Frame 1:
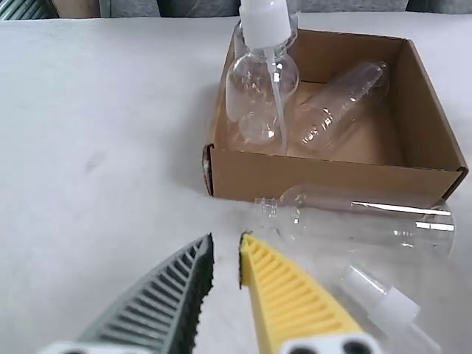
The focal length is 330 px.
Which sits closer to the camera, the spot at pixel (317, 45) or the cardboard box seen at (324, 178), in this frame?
The cardboard box seen at (324, 178)
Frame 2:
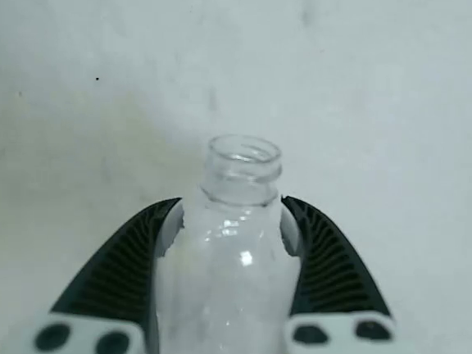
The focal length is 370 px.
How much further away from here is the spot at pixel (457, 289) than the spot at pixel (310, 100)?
3.2 centimetres
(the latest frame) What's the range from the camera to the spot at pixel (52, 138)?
14.9 centimetres
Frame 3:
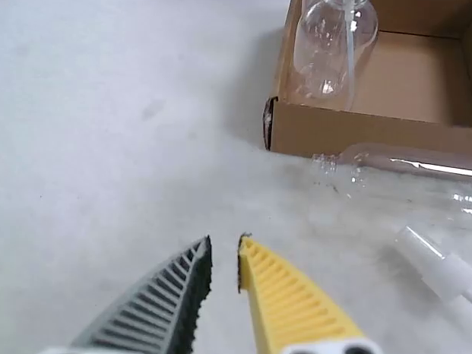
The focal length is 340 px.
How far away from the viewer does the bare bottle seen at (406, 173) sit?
25.3 centimetres
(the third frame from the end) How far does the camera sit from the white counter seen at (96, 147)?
31.0 centimetres
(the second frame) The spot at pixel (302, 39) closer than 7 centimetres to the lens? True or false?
False
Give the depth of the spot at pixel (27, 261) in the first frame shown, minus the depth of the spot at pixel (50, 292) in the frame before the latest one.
7.2 centimetres
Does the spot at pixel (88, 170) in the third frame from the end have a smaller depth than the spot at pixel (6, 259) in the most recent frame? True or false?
False
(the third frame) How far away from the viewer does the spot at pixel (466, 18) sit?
30.0 centimetres
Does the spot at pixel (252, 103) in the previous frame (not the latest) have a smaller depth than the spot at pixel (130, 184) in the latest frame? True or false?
True
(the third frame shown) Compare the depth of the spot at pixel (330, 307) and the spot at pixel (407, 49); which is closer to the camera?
The spot at pixel (330, 307)
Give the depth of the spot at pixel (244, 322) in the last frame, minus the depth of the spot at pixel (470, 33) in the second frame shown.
5.4 centimetres
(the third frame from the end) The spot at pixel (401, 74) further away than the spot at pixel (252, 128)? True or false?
True
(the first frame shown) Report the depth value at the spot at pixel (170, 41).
42.2 centimetres
